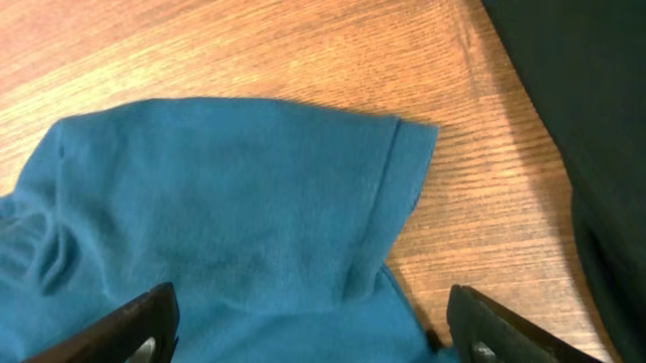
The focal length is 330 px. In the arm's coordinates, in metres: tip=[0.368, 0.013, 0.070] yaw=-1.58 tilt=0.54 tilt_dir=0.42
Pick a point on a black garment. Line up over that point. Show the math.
Black garment: pixel (572, 39)
Going straight down, the gripper lands at: (355, 258)
Error right in the picture ≈ 0.097 m
Error up in the picture ≈ 0.099 m
Picture right, in the arm's axes = (cos(yaw), sin(yaw)) = (cos(-1.58), sin(-1.58)) = (-0.009, -1.000)
Picture up, in the arm's axes = (-sin(yaw), cos(yaw)) = (1.000, -0.009)
Move = error right × picture right + error up × picture up = 0.097 × (-0.009, -1.000) + 0.099 × (1.000, -0.009) = (0.098, -0.098) m
New position = tip + move = (0.368, 0.013) + (0.098, -0.098) = (0.466, -0.085) m
Length of the move = √(0.098² + (-0.098)²) = 0.139 m
Lined up already (within 0.02 m)? 0.139 ≥ 0.02, so no
